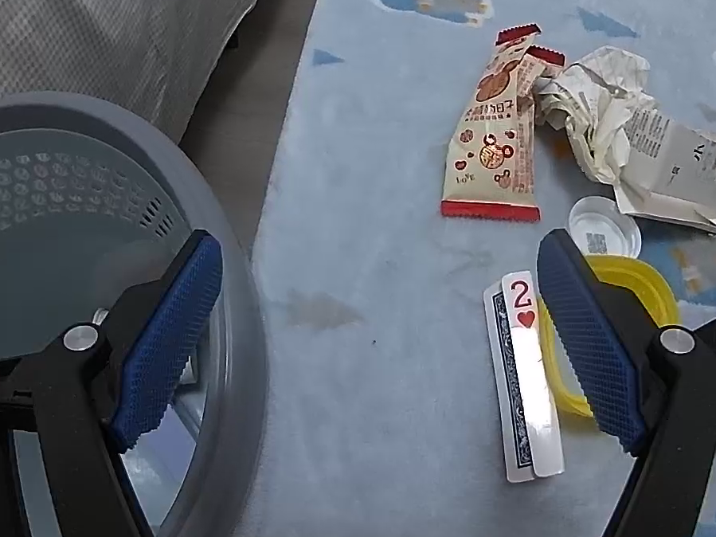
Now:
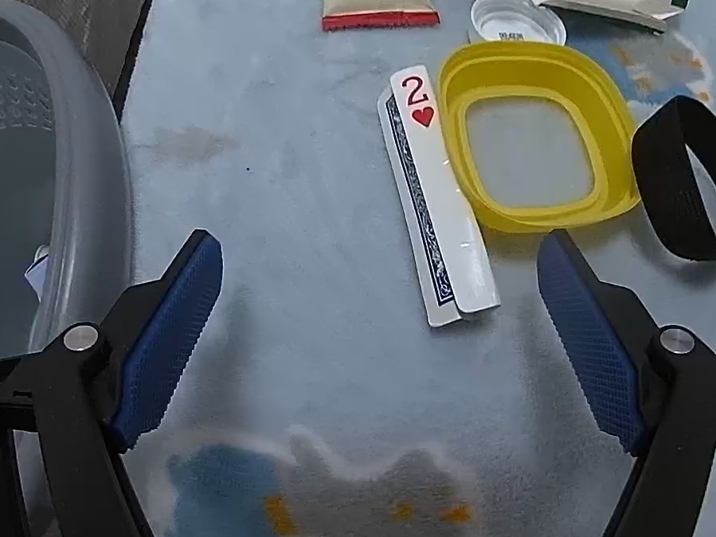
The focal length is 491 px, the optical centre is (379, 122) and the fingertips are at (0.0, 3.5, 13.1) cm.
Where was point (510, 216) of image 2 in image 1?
[579, 403]
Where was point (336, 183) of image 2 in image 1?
[444, 364]
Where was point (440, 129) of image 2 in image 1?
[538, 332]
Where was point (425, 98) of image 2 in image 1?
[529, 303]
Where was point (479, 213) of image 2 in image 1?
[558, 400]
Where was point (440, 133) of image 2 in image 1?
[538, 335]
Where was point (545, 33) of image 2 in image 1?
[623, 237]
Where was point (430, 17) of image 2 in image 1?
[532, 213]
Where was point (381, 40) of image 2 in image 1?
[490, 232]
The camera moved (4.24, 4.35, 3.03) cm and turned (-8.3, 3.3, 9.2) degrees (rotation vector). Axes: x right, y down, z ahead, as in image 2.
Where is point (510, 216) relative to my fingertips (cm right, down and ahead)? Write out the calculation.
Same point in image 1: (579, 403)
Lens distortion: too large to triangulate
Depth by eye ≈ 14.2 cm
Right of the camera = (x - centre x) · depth / focal length = (510 - 379) · 14.2 / 491 = 3.8 cm
Down from the camera = (y - centre y) · depth / focal length = (216 - 122) · 14.2 / 491 = 2.7 cm
Offset = (right, down, depth) - fingertips = (3.8, 2.7, 14.2) - (0.0, 3.5, 13.1) = (3.8, -0.8, 1.1) cm
Between the fingers? maybe
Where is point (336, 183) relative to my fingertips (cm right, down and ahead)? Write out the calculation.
Same point in image 1: (444, 364)
Lens distortion: too large to triangulate
Depth by eye ≈ 15.7 cm
Right of the camera = (x - centre x) · depth / focal length = (336 - 379) · 15.7 / 491 = -1.4 cm
Down from the camera = (y - centre y) · depth / focal length = (183 - 122) · 15.7 / 491 = 2.0 cm
Offset = (right, down, depth) - fingertips = (-1.4, 2.0, 15.7) - (0.0, 3.5, 13.1) = (-1.4, -1.5, 2.6) cm
Between the fingers? no
